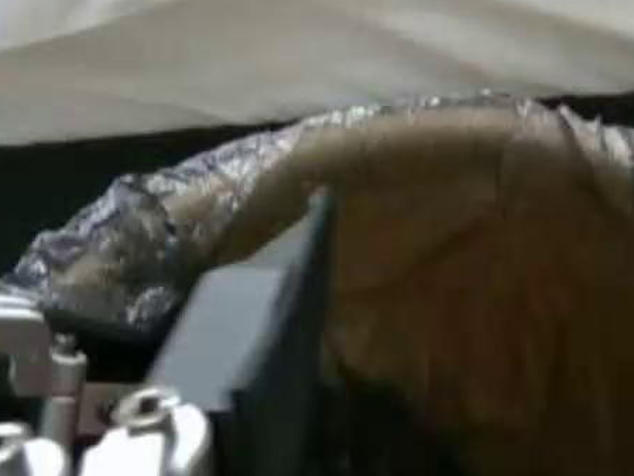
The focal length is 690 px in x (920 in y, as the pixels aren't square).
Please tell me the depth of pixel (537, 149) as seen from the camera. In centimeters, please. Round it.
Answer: 19 cm
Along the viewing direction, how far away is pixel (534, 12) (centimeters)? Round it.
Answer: 47 cm
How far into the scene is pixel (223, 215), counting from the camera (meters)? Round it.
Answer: 0.19 m
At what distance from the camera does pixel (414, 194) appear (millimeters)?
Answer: 200 mm
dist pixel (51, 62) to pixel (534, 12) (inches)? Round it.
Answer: 13 in
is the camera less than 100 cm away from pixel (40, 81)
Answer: yes
